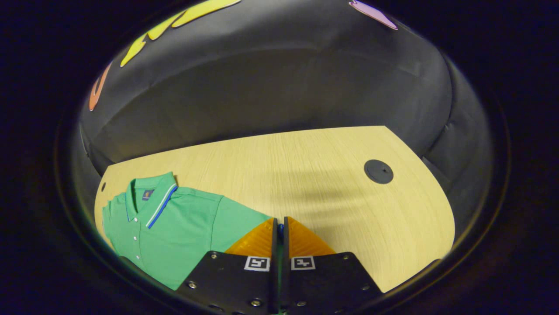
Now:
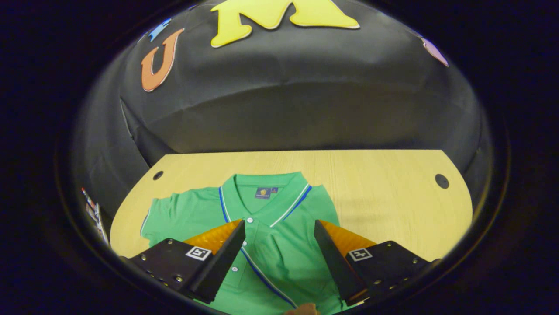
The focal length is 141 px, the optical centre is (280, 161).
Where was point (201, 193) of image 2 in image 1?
[119, 198]
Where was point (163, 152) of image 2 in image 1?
[107, 164]
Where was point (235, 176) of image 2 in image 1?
[133, 180]
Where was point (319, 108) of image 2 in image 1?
[181, 99]
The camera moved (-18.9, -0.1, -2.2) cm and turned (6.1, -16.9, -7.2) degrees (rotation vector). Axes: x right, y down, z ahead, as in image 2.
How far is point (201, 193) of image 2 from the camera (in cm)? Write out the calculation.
In image 1: (119, 198)
Lens distortion: too large to triangulate
Depth by eye ≈ 26.7 cm
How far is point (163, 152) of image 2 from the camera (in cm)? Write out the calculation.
In image 1: (107, 164)
Lens distortion: too large to triangulate
Depth by eye ≈ 50.2 cm
